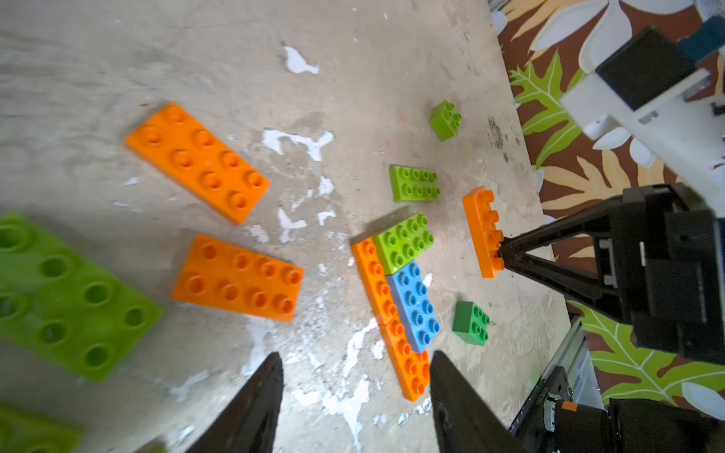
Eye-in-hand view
Can you estimate how far the held orange brick at (x=484, y=231) is from point (x=645, y=345)? No need to be exact. Tell me briefly.
Answer:
Between point (x=645, y=345) and the held orange brick at (x=484, y=231), the distance is 10 cm.
Where along the depth axis is point (x=187, y=335), counting from the camera? No need to be exact. Tell me briefly.
Answer:
Along the camera's viewing axis, point (x=187, y=335) is 13 cm out.
Depth-wise, which is further back, point (x=645, y=345) or point (x=609, y=437)? Tell me briefly.
Answer:
Between point (x=645, y=345) and point (x=609, y=437), the one lying at greater depth is point (x=609, y=437).
Let me know the depth of the held orange brick at (x=484, y=231). No need to be exact. Tell me briefly.
Answer:
In this image, the depth of the held orange brick at (x=484, y=231) is roughly 20 cm.
